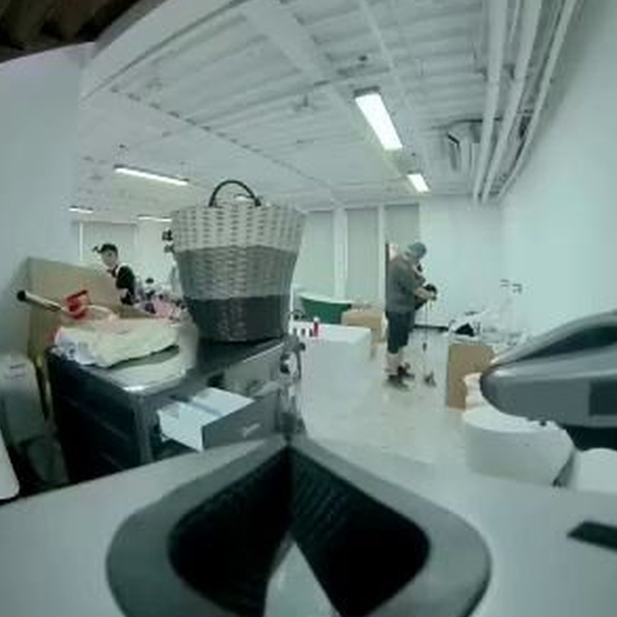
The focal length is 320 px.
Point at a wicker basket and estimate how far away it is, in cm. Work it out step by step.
Location: (236, 266)
Endpoints: (175, 253), (292, 273)
Size in pixels = sqrt((292 - 175)**2 + (273 - 253)**2) = 119 px
Real size ~ 36.4 cm
Depth = focal length * real size / size in pixels = 320 * 36.4 / 119 = 97.9 cm
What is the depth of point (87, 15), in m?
1.240
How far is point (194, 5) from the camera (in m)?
1.285
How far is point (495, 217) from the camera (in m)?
4.271
